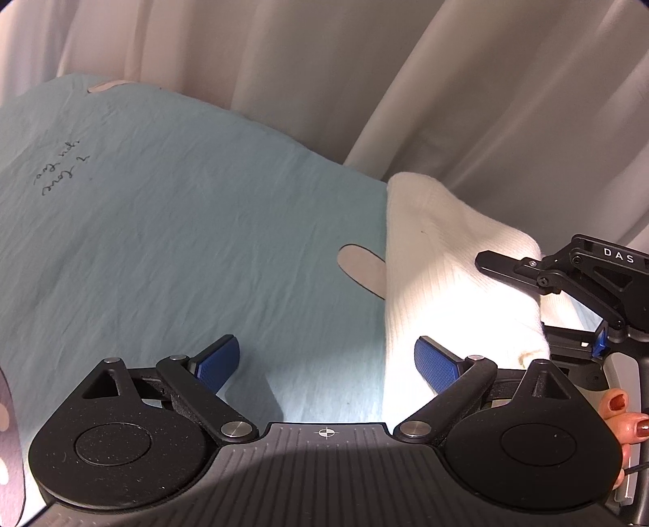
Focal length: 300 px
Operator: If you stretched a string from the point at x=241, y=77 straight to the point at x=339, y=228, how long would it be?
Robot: 248 mm
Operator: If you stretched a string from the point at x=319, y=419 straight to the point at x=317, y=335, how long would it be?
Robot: 52 mm
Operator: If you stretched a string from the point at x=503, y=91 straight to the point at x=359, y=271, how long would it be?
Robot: 298 mm
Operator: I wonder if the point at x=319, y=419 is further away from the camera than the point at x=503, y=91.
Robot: No
